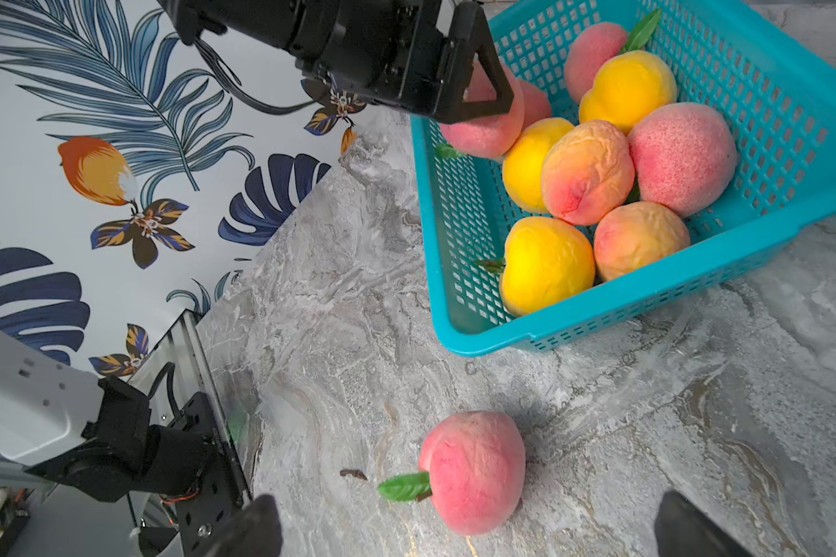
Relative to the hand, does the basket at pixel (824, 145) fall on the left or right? Right
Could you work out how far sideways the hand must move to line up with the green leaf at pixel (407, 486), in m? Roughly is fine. Left by 0.04 m
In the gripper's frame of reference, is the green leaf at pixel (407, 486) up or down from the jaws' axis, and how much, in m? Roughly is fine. Down by 0.13 m
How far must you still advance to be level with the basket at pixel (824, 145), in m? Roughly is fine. 0.17 m
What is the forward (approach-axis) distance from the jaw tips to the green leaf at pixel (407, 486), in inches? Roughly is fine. 4 in
